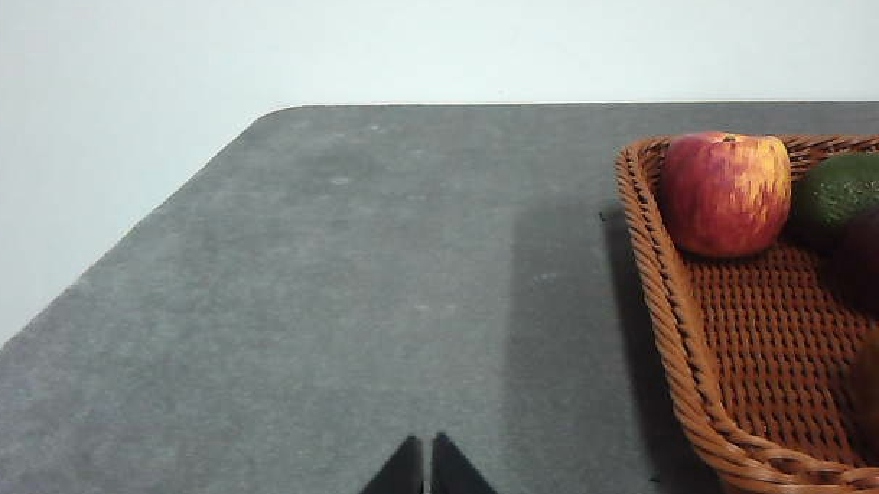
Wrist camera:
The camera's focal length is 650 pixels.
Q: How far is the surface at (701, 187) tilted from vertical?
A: 21°
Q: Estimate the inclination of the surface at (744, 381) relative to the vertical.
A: 88°
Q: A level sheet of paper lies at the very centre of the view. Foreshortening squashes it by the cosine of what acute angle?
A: 62°
